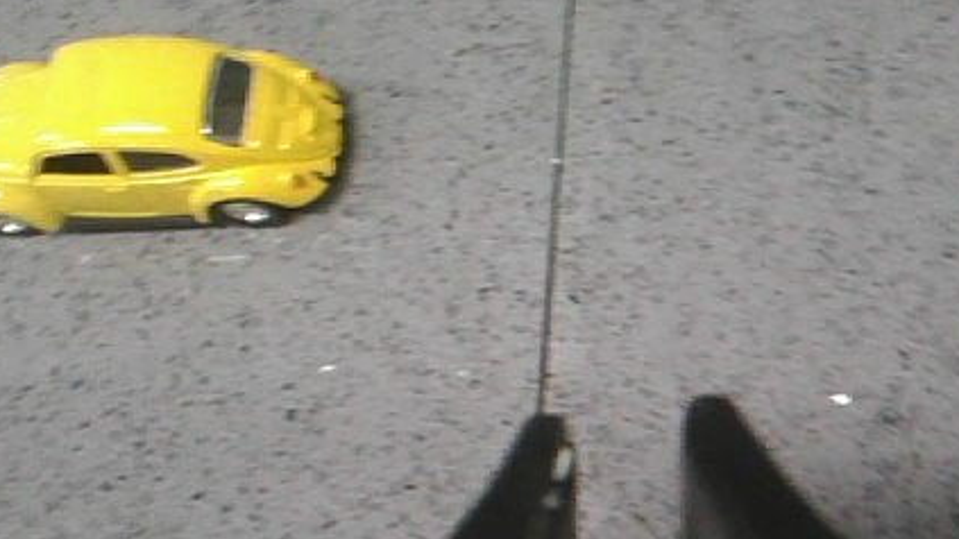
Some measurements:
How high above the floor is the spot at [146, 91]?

Its height is 0.036 metres.

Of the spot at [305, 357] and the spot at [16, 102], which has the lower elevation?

The spot at [305, 357] is lower.

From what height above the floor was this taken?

It's 0.263 metres up.

